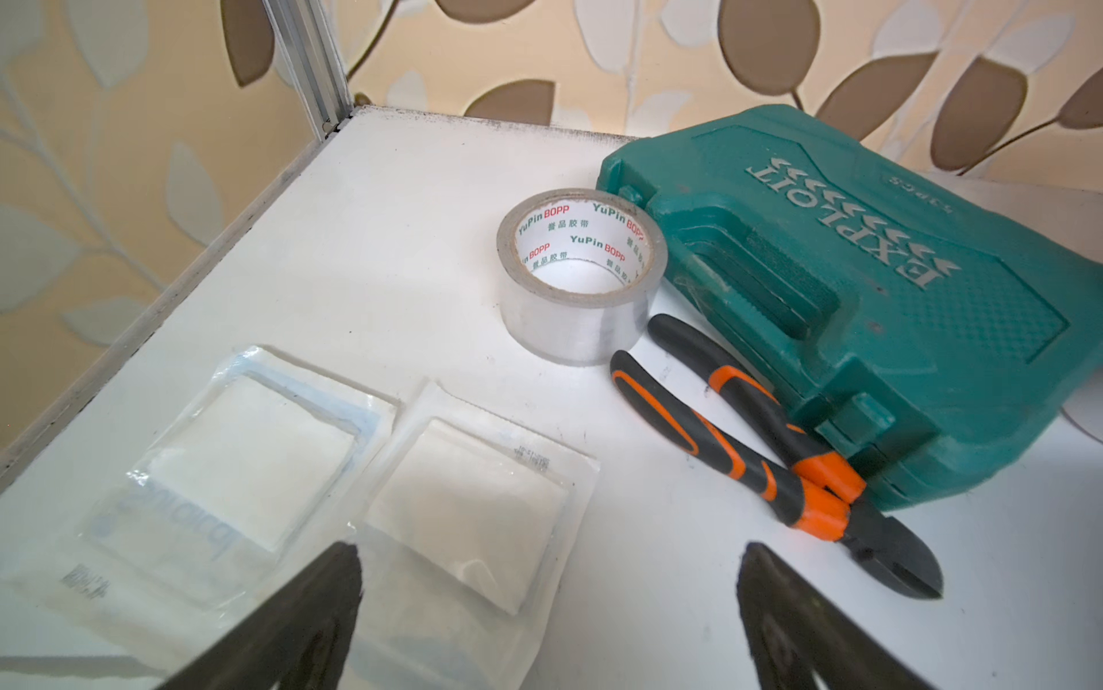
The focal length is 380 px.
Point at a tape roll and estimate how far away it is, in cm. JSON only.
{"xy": [579, 242], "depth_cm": 26.0}
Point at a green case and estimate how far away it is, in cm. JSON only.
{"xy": [917, 322], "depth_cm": 17.7}
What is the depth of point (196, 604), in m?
0.14
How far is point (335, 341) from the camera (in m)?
0.22
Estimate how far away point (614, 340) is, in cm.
21.1
